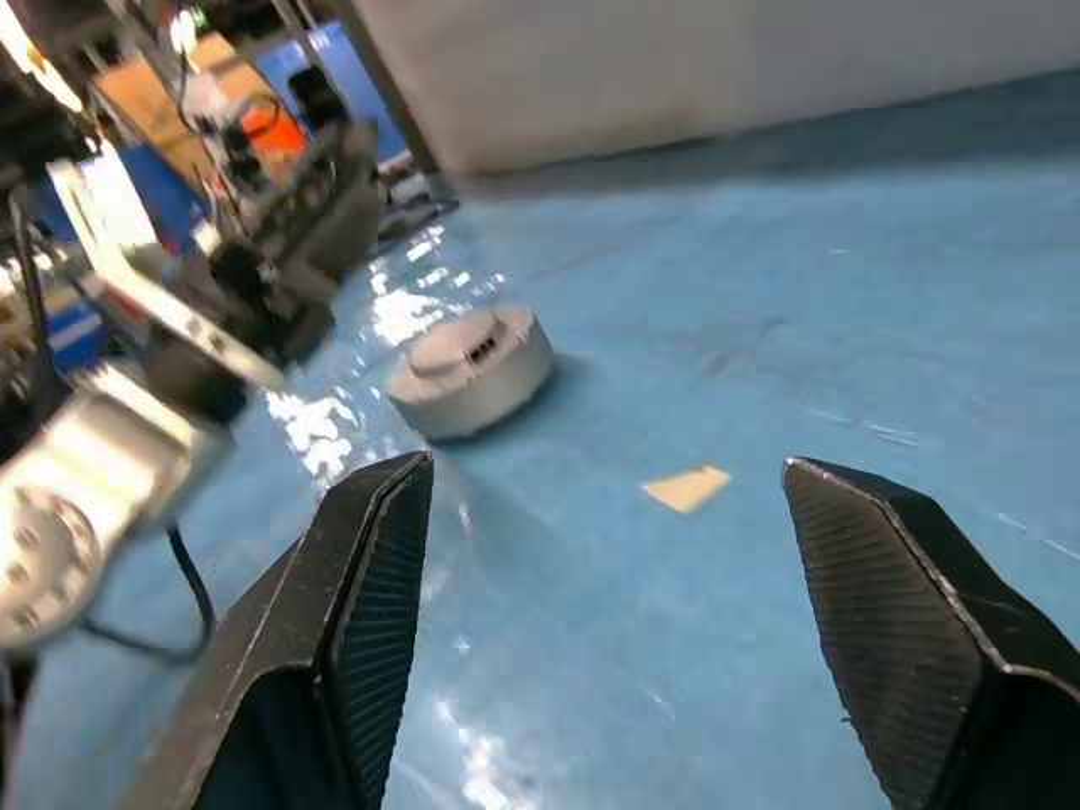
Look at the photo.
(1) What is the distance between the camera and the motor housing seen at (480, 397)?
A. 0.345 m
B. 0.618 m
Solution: A.
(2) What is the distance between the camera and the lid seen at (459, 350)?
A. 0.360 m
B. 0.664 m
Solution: A.
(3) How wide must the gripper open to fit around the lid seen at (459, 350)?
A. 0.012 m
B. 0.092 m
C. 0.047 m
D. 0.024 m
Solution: B.
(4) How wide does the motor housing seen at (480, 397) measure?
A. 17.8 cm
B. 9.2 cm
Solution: B.
